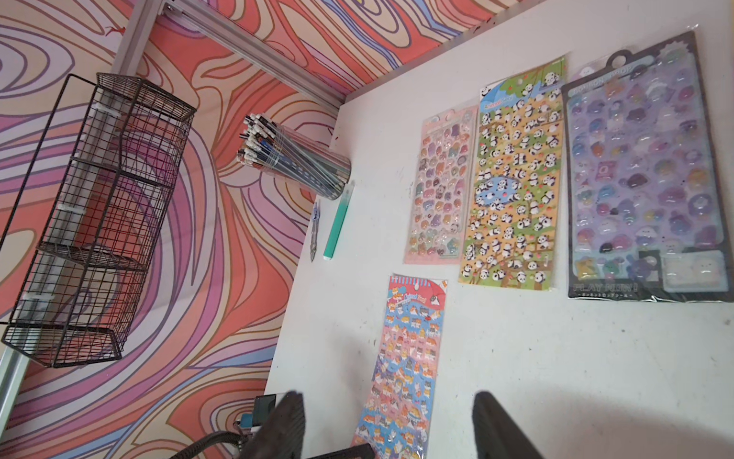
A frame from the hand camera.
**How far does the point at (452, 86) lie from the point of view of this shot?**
45.0 cm

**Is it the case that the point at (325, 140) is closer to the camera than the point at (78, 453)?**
no

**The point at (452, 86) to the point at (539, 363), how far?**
35.1 cm

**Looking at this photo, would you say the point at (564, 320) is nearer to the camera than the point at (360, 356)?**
yes

